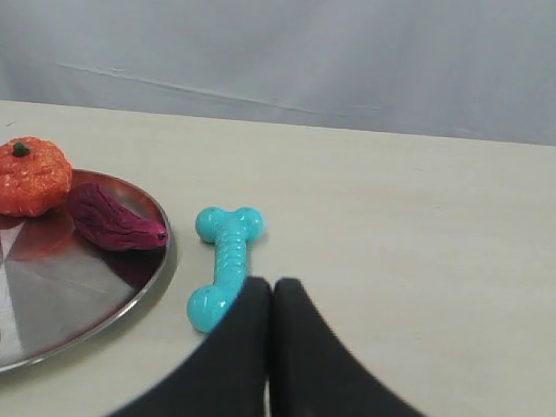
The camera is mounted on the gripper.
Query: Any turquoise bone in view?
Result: Yes.
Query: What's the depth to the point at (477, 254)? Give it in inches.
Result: 18.6 inches.
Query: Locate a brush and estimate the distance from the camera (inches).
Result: No brush in view.
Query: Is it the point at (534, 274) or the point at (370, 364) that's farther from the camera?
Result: The point at (534, 274).
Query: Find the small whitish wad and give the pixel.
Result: Not in this picture.
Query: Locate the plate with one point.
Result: (80, 301)
